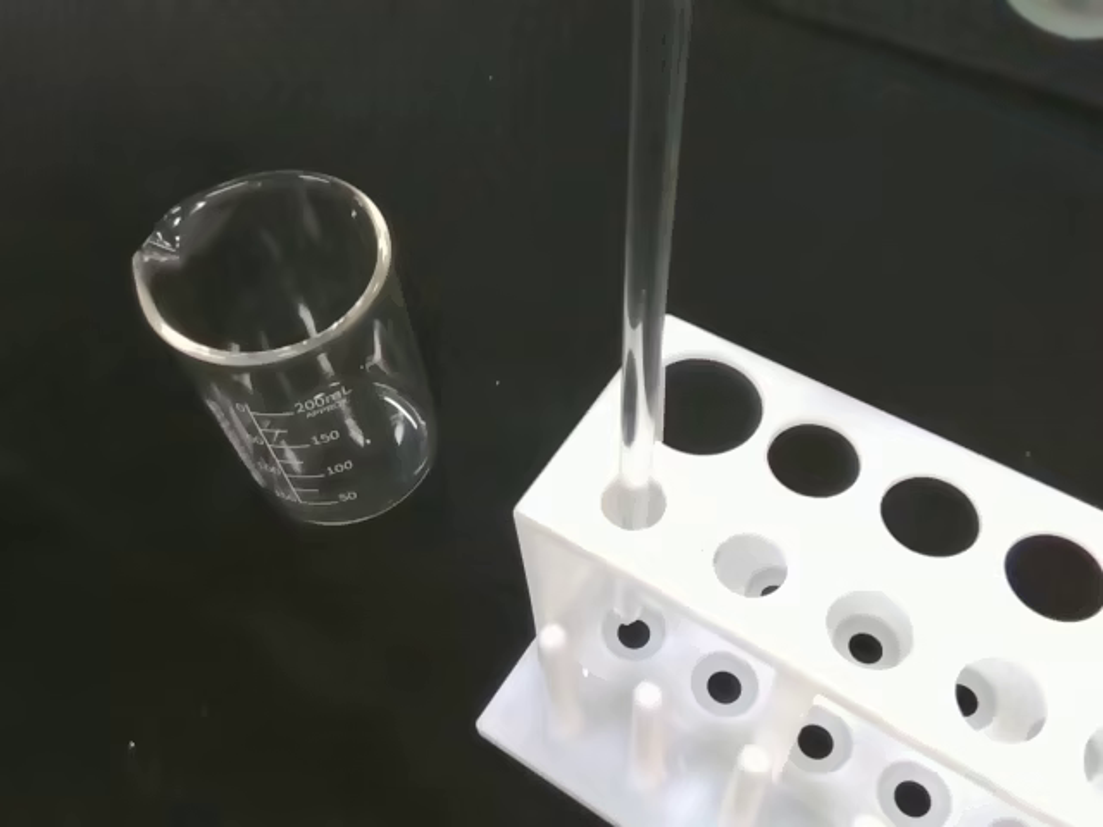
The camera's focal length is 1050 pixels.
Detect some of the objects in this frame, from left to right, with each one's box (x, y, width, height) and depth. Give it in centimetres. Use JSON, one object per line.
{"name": "clear glass beaker", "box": [133, 171, 303, 354], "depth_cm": 33.3}
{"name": "white test tube rack", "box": [479, 317, 624, 510], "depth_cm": 23.1}

